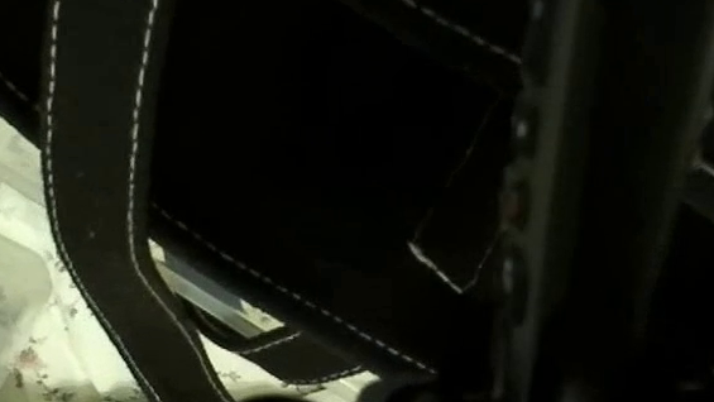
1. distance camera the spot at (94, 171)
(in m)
~0.263 m
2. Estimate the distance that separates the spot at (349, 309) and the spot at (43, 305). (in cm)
~59.1 cm
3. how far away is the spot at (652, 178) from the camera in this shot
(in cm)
~12.7 cm
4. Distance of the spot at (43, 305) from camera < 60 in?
Yes
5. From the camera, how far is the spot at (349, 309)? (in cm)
~28.9 cm
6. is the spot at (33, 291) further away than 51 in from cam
No
